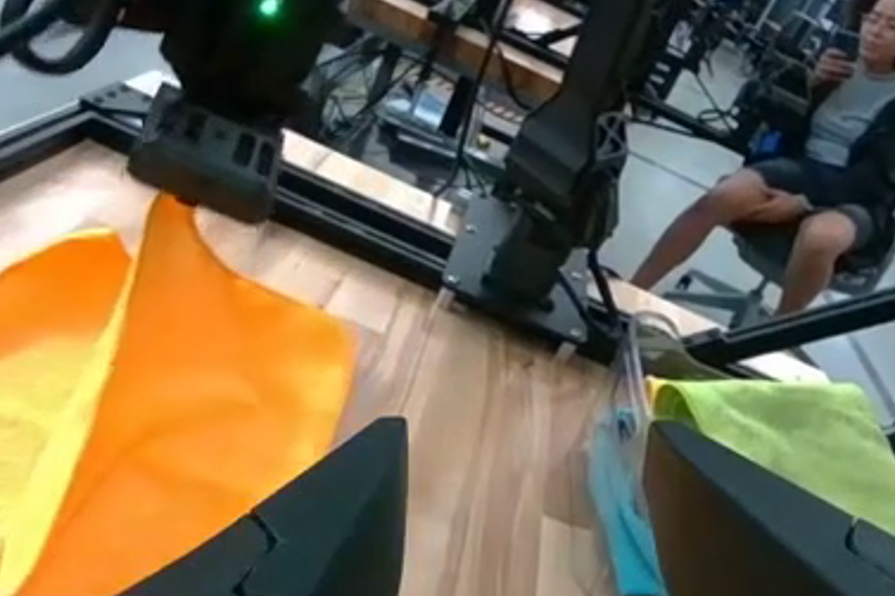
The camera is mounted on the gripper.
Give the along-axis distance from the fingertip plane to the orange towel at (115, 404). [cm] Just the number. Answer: 25
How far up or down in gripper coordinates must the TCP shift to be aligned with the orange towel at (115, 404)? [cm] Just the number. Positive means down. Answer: 11
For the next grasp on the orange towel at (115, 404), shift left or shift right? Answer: left
